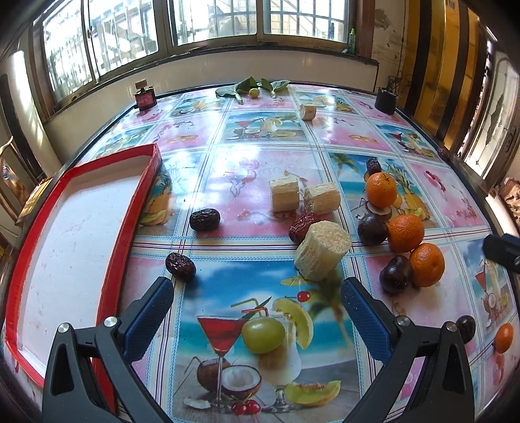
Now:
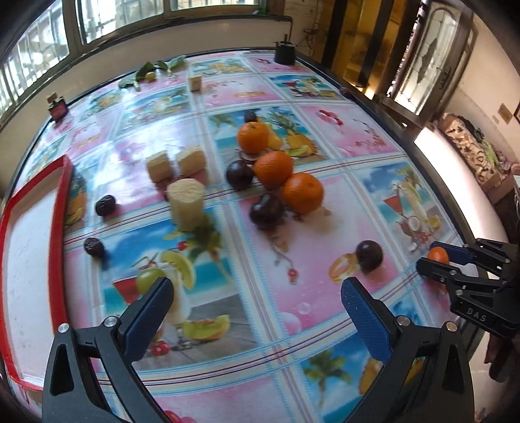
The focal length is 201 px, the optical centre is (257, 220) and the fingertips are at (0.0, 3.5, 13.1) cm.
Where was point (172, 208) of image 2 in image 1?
[303, 250]
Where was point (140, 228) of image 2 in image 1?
[249, 261]
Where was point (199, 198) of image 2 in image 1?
[346, 250]
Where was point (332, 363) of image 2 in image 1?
out of view
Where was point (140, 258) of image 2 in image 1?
[246, 298]
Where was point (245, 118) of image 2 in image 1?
[368, 165]
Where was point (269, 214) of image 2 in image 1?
[401, 280]
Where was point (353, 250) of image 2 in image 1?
[455, 323]
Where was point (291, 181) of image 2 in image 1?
[421, 249]
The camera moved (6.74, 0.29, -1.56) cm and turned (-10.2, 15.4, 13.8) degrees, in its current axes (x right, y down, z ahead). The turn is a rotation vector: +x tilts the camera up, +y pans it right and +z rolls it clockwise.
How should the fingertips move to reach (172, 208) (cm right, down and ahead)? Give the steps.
Same point in image 1: (303, 250)
Lens distortion: too large to triangulate
Depth ≈ 14.9 cm
Right of the camera ≈ -6.8 cm
Down from the camera ≈ -1.0 cm
From the fingertips = (right, down, depth) - fingertips = (-6.8, -1.0, 14.9) - (0.0, 3.5, 13.1) = (-6.8, -4.5, 1.8) cm
Would the fingertips close on that exact spot? no
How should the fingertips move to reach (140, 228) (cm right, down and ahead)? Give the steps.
Same point in image 1: (249, 261)
Lens distortion: too large to triangulate
Depth ≈ 16.3 cm
Right of the camera ≈ -10.9 cm
Down from the camera ≈ 0.8 cm
From the fingertips = (right, down, depth) - fingertips = (-10.9, 0.8, 16.3) - (0.0, 3.5, 13.1) = (-10.9, -2.7, 3.2) cm
Would the fingertips close on that exact spot? no
